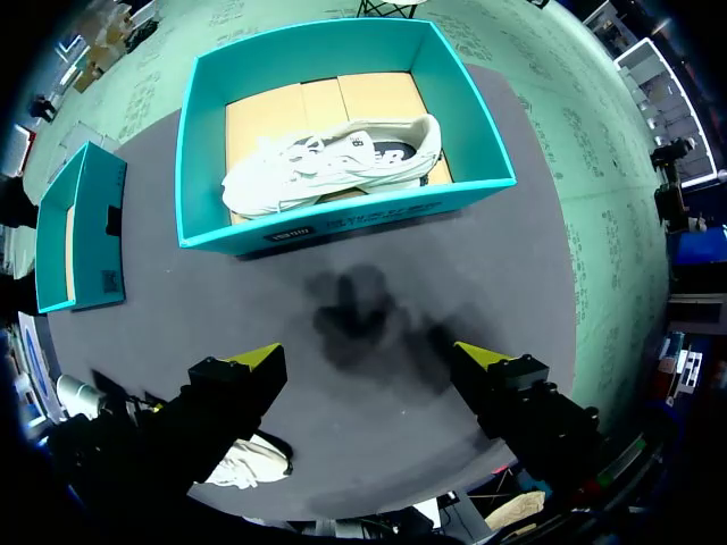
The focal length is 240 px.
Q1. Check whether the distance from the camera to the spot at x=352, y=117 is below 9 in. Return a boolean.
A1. False

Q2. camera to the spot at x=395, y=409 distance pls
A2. 13.4 in

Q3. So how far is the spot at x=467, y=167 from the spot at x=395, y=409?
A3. 15.4 in

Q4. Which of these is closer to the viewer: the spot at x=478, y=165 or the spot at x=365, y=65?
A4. The spot at x=478, y=165

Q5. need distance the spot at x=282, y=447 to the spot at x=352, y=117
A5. 22.9 in

